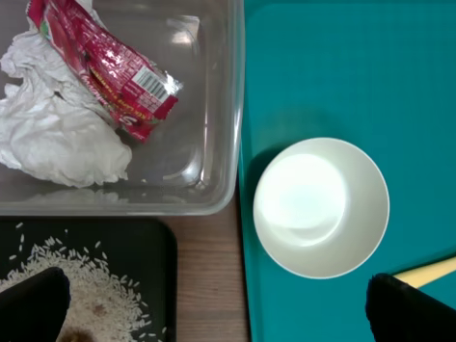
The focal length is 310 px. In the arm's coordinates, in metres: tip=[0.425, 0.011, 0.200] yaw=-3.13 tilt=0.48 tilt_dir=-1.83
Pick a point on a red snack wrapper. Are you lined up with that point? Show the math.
Red snack wrapper: pixel (135, 90)
Where the gripper would land: (188, 212)
Gap right in the picture ≈ -0.047 m
Gap up in the picture ≈ 0.106 m
Picture right, in the arm's axes = (cos(yaw), sin(yaw)) = (cos(-3.13), sin(-3.13)) = (-1.000, -0.012)
Picture up, in the arm's axes = (-sin(yaw), cos(yaw)) = (0.012, -1.000)
Move = gap right × picture right + gap up × picture up = -0.047 × (-1.000, -0.012) + 0.106 × (0.012, -1.000) = (0.048, -0.105) m
New position = tip + move = (0.425, 0.011) + (0.048, -0.105) = (0.473, -0.094) m
Length of the move = √(0.048² + (-0.105)²) = 0.115 m
Lined up (within 0.02 m)? 0.115 ≥ 0.02, so no
